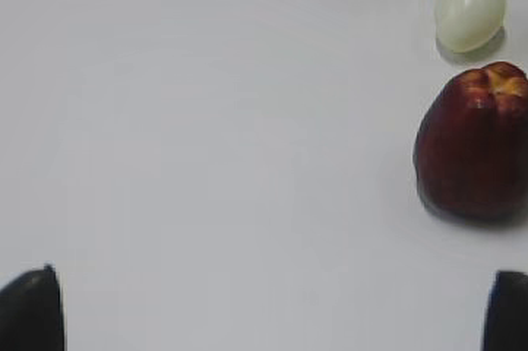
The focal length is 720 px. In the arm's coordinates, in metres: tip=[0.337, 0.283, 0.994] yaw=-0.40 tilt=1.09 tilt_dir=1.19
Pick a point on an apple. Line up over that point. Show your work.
Apple: at (484, 142)
Spot straight below the gripper: below the image
Error right in the image ≈ 0.107 m
Error up in the image ≈ 0.186 m
Image right, in the arm's axes = (cos(yaw), sin(yaw)) = (cos(-0.40), sin(-0.40)) = (0.921, -0.389)
Image up, in the arm's axes = (-sin(yaw), cos(yaw)) = (0.389, 0.921)
Move = error right × image right + error up × image up = 0.107 × (0.921, -0.389) + 0.186 × (0.389, 0.921) = (0.171, 0.130) m
New position = tip + move = (0.337, 0.283) + (0.171, 0.130) = (0.508, 0.413) m
Length of the move = √(0.171² + 0.130²) = 0.215 m
Lined up to begin with (within 0.02 m)? 0.215 ≥ 0.02, so no
